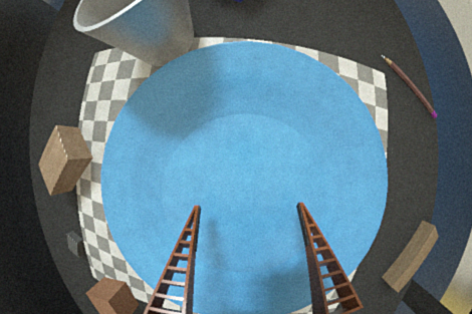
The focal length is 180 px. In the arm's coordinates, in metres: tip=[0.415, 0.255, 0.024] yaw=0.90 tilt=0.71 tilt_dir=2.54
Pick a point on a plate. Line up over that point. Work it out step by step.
Plate: pixel (243, 176)
Where the gripper would land if it went straight down: (249, 199)
Gap right in the picture ~ -0.004 m
Gap up in the picture ~ 0.017 m
Picture right, in the arm's axes = (cos(yaw), sin(yaw)) = (cos(0.90), sin(0.90)) = (0.622, 0.783)
Picture up, in the arm's axes = (-sin(yaw), cos(yaw)) = (-0.783, 0.622)
Move = gap right * picture right + gap up * picture up = -0.004 * (0.622, 0.783) + 0.017 * (-0.783, 0.622) = (-0.016, 0.007) m
New position = tip + move = (0.415, 0.255) + (-0.016, 0.007) = (0.399, 0.262) m
Length of the move = sqrt((-0.016)**2 + 0.007**2) = 0.017 m
Lined up to begin with (within 0.02 m)? 0.017 < 0.02, so yes
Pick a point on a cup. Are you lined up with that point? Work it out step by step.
Cup: pixel (146, 19)
Where the gripper would land if it went straight down: (249, 199)
Gap right in the picture ~ -0.053 m
Gap up in the picture ~ 0.107 m
Picture right, in the arm's axes = (cos(yaw), sin(yaw)) = (cos(0.90), sin(0.90)) = (0.622, 0.783)
Picture up, in the arm's axes = (-sin(yaw), cos(yaw)) = (-0.783, 0.622)
Move = gap right * picture right + gap up * picture up = -0.053 * (0.622, 0.783) + 0.107 * (-0.783, 0.622) = (-0.117, 0.025) m
New position = tip + move = (0.415, 0.255) + (-0.117, 0.025) = (0.298, 0.280) m
Length of the move = sqrt((-0.117)**2 + 0.025**2) = 0.120 m
Lined up (within 0.02 m)? 0.120 >= 0.02, so no
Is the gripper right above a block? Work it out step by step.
Block: pixel (64, 160)
Where the gripper would land if it went straight down: (249, 199)
Gap right in the picture ~ -0.159 m
Gap up in the picture ~ 0.030 m
Picture right, in the arm's axes = (cos(yaw), sin(yaw)) = (cos(0.90), sin(0.90)) = (0.622, 0.783)
Picture up, in the arm's axes = (-sin(yaw), cos(yaw)) = (-0.783, 0.622)
Move = gap right * picture right + gap up * picture up = -0.159 * (0.622, 0.783) + 0.030 * (-0.783, 0.622) = (-0.122, -0.106) m
New position = tip + move = (0.415, 0.255) + (-0.122, -0.106) = (0.293, 0.149) m
Length of the move = sqrt((-0.122)**2 + (-0.106)**2) = 0.162 m
Lined up (within 0.02 m)? 0.162 >= 0.02, so no
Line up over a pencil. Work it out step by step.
Pencil: pixel (411, 86)
Where the gripper would land if it went straight down: (249, 199)
Gap right in the picture ~ 0.187 m
Gap up in the picture ~ 0.106 m
Picture right, in the arm's axes = (cos(yaw), sin(yaw)) = (cos(0.90), sin(0.90)) = (0.622, 0.783)
Picture up, in the arm's axes = (-sin(yaw), cos(yaw)) = (-0.783, 0.622)
Move = gap right * picture right + gap up * picture up = 0.187 * (0.622, 0.783) + 0.106 * (-0.783, 0.622) = (0.033, 0.212) m
New position = tip + move = (0.415, 0.255) + (0.033, 0.212) = (0.448, 0.467) m
Length of the move = sqrt(0.033**2 + 0.212**2) = 0.215 m
Lined up to begin with (within 0.02 m)? 0.215 >= 0.02, so no
